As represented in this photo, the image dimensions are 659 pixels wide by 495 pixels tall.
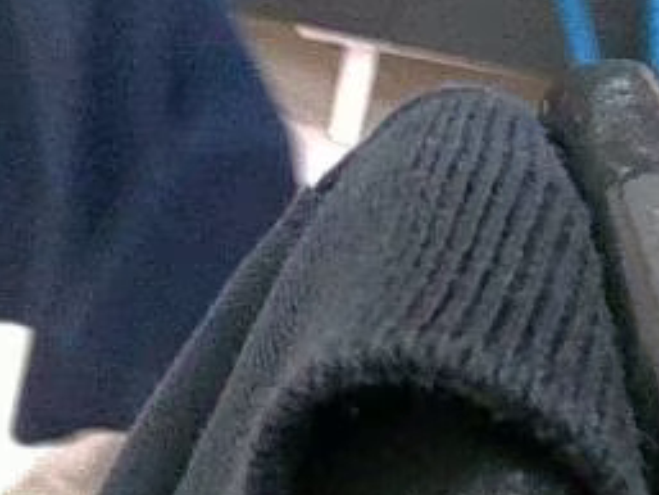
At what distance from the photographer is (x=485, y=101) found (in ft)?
0.247

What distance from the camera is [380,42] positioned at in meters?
1.209

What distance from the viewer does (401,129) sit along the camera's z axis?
7.6cm

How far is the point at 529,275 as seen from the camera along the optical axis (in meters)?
0.062
